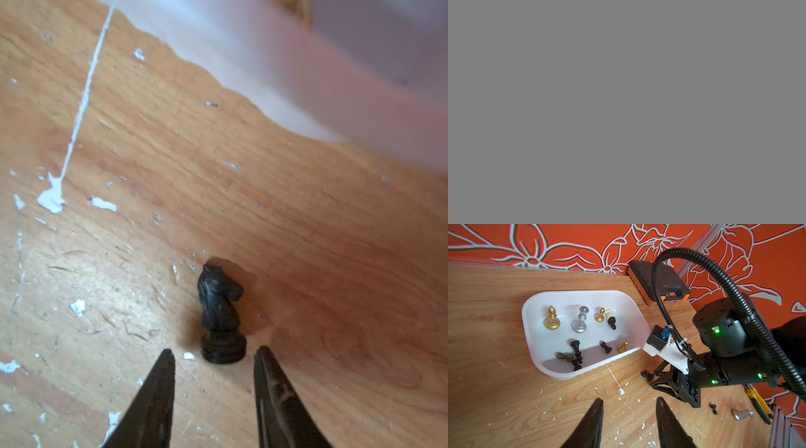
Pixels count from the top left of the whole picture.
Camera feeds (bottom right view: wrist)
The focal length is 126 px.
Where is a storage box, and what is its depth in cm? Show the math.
Location: (583, 292)
Endpoints: (528, 346), (635, 302)
Size in pixels = sqrt((635 - 528)^2 + (346 - 302)^2) = 116 px
Actual size ≈ 24.9 cm
Distance from the camera = focal length * actual size / size in pixels = 126 * 24.9 / 116 = 27.0 cm
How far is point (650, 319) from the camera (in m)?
0.446
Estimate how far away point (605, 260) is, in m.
0.458
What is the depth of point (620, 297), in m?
0.350
